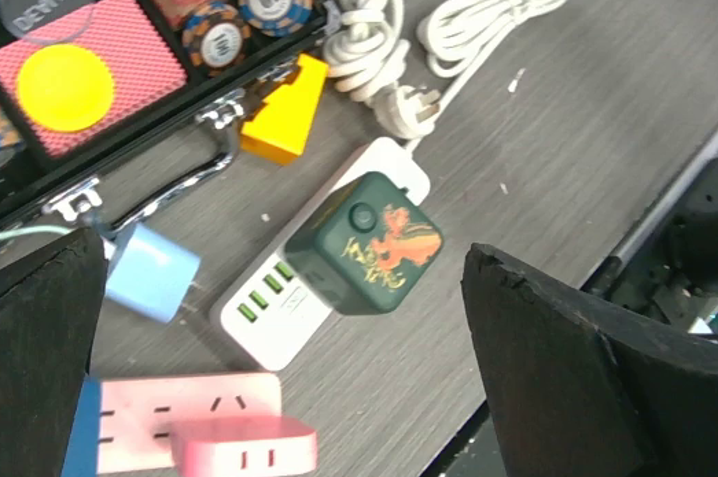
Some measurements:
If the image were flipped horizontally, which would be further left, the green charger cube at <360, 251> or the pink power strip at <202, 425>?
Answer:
the green charger cube
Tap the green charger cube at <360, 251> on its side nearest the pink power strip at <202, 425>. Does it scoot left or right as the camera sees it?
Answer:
right
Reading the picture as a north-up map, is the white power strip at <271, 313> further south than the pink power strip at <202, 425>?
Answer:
no
